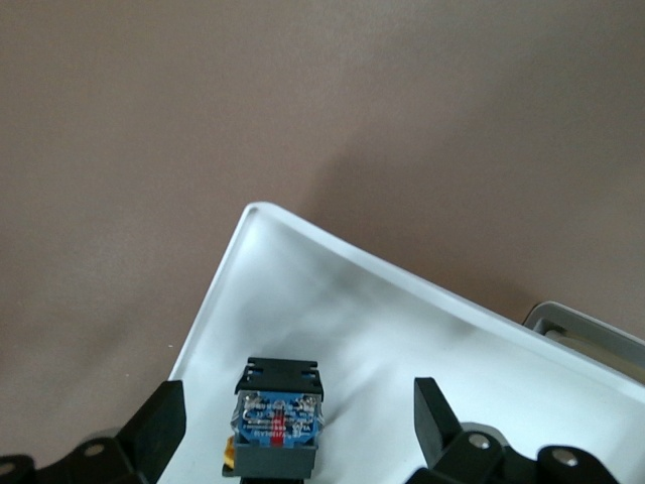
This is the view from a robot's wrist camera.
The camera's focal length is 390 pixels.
which farther the tray at column 334, row 292 or point column 559, row 291:
point column 559, row 291
depth reading for point column 454, row 200 (centimeters):
25
true distance the tray at column 334, row 292 to point column 454, row 200 (centimeters):
11
depth of point column 391, row 230 (centimeters):
25
point column 630, row 293–point column 391, row 230 distance (centimeters):
18
